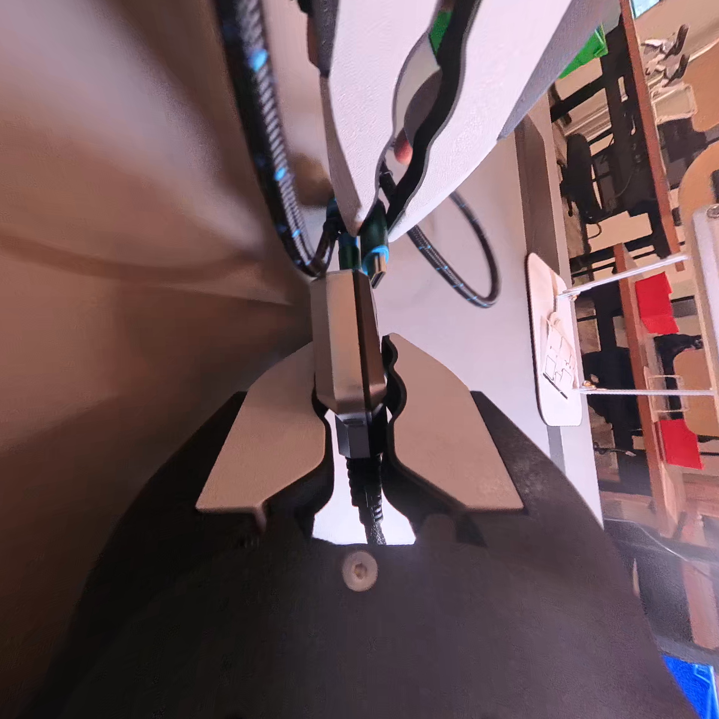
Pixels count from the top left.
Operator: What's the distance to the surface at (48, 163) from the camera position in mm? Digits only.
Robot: 101
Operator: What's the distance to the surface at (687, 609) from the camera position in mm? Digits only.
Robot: 1143
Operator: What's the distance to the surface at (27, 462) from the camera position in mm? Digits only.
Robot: 90
